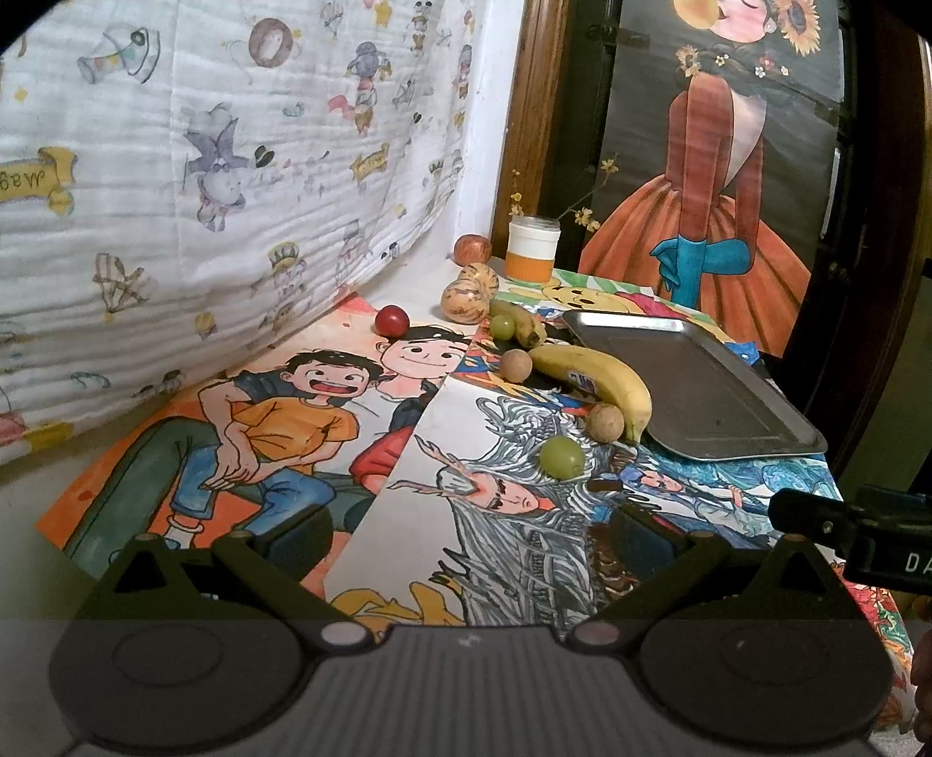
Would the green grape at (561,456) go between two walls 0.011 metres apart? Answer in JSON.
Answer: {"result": false}
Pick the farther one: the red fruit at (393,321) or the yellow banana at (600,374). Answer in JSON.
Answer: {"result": "red fruit"}
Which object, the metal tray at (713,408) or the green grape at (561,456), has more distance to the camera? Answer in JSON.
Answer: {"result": "metal tray"}
